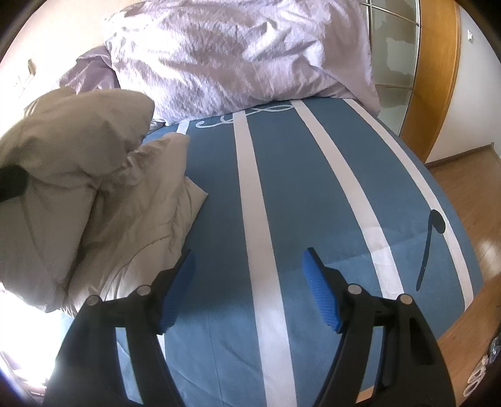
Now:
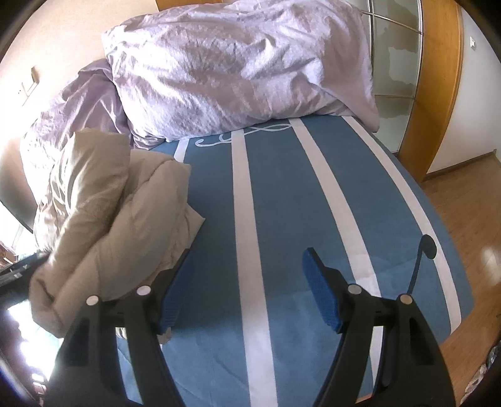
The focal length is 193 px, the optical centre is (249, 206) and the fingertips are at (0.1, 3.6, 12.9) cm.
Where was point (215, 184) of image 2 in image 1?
[218, 162]
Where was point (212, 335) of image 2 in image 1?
[219, 317]
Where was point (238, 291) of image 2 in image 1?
[247, 265]
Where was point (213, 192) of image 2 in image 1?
[216, 168]
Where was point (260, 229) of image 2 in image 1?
[267, 202]
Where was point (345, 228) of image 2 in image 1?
[355, 200]
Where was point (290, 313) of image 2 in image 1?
[304, 290]
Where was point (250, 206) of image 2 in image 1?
[256, 180]
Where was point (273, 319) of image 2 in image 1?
[287, 296]
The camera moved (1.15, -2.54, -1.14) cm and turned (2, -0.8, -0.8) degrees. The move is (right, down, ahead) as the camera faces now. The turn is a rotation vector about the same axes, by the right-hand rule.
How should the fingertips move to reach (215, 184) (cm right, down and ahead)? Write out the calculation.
Same point in image 1: (218, 162)
Lens distortion: too large to triangulate
Depth: about 31.3 cm
Right of the camera = (x - centre x) * depth / focal length = (215 - 249) * 31.3 / 193 = -5.5 cm
Down from the camera = (y - centre y) * depth / focal length = (184 - 206) * 31.3 / 193 = -3.6 cm
From the fingertips = (right, down, depth) - fingertips = (-5.5, -3.6, 31.3) - (0.1, 3.6, 12.9) = (-5.6, -7.2, 18.4) cm
Would closing now pinch that exact spot? no
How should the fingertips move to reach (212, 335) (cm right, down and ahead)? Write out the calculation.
Same point in image 1: (219, 317)
Lens distortion: too large to triangulate
Depth: about 16.8 cm
Right of the camera: about -3.9 cm
Down from the camera: about 13.7 cm
From the fingertips = (right, down, depth) - fingertips = (-3.9, 13.7, 16.8) - (0.1, 3.6, 12.9) = (-4.0, 10.1, 3.9) cm
Would closing now pinch that exact spot? no
